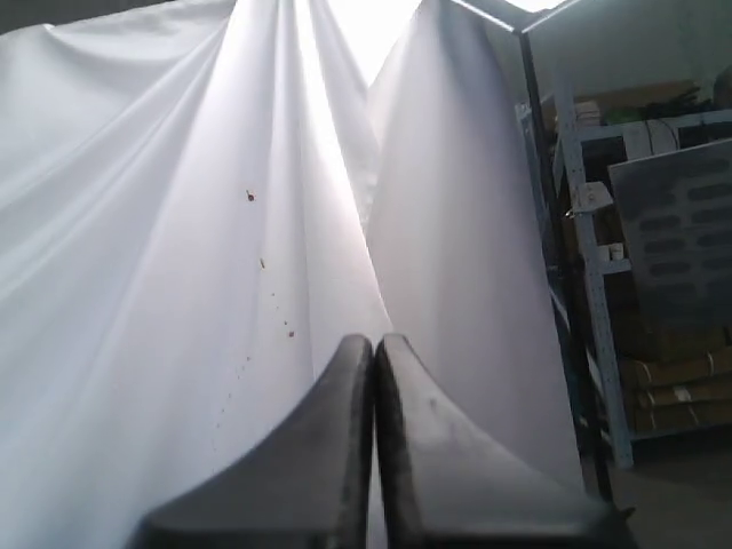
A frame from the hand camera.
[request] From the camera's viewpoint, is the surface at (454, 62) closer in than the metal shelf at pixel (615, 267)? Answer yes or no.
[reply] yes
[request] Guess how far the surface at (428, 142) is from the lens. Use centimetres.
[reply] 89.4 centimetres
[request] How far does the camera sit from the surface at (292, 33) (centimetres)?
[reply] 84.4 centimetres
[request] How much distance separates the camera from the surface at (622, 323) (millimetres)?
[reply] 3014 millimetres
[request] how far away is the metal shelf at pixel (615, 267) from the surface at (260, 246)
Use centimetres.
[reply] 226.3 centimetres
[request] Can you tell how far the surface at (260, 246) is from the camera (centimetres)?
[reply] 86.8 centimetres
